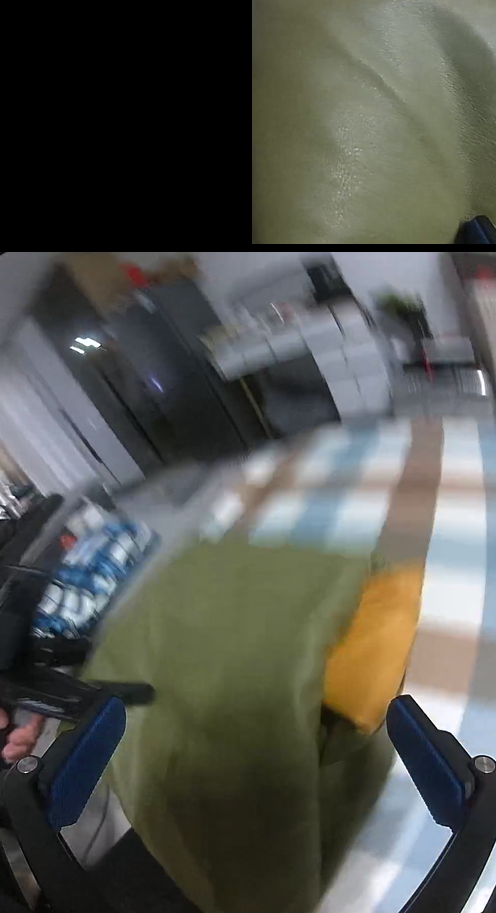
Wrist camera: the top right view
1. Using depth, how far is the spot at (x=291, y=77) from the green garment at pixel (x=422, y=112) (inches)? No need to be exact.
2in
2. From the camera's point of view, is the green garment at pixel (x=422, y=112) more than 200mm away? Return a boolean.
false
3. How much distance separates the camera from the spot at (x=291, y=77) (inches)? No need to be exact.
3in
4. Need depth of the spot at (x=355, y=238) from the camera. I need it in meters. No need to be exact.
0.07m
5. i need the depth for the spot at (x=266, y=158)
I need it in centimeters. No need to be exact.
8cm
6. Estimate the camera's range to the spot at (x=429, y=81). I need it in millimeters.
103mm
